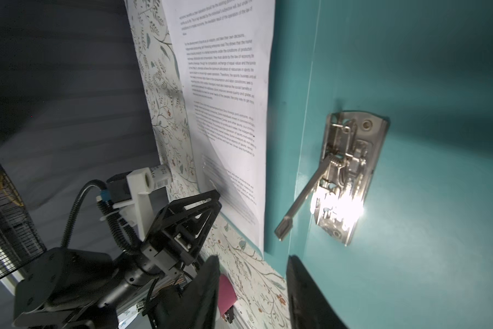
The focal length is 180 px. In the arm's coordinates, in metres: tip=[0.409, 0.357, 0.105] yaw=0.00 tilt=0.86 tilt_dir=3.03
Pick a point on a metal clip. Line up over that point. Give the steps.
Metal clip: at (338, 183)
Going straight down, the gripper lands at: (335, 197)
Offset right in the image ≈ 0.001 m
Offset up in the image ≈ 0.013 m
Image right, in the arm's axes = (cos(yaw), sin(yaw)) = (cos(0.00), sin(0.00)) = (1.000, 0.000)
Image up, in the arm's axes = (-sin(yaw), cos(yaw)) = (0.000, 1.000)
Move = offset right · image right + offset up · image up = 0.001 · (1.000, 0.000) + 0.013 · (0.000, 1.000) = (0.001, 0.013) m
New position = tip + move = (0.409, 0.357) + (0.001, 0.013) = (0.410, 0.370) m
Length of the move = √(0.001² + 0.013²) = 0.013 m
Already lined up (within 0.02 m)? 0.013 < 0.02, so yes
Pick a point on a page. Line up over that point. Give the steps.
Page: at (221, 33)
Going straight down, the gripper lands at: (335, 197)
Offset right in the image ≈ -0.143 m
Offset up in the image ≈ 0.126 m
Image right, in the arm's axes = (cos(yaw), sin(yaw)) = (cos(0.00), sin(0.00)) = (1.000, 0.000)
Image up, in the arm's axes = (-sin(yaw), cos(yaw)) = (0.000, 1.000)
Move = offset right · image right + offset up · image up = -0.143 · (1.000, 0.000) + 0.126 · (0.000, 1.000) = (-0.143, 0.126) m
New position = tip + move = (0.409, 0.357) + (-0.143, 0.126) = (0.266, 0.483) m
Length of the move = √((-0.143)² + 0.126²) = 0.191 m
Already lined up (within 0.02 m)? 0.191 ≥ 0.02, so no
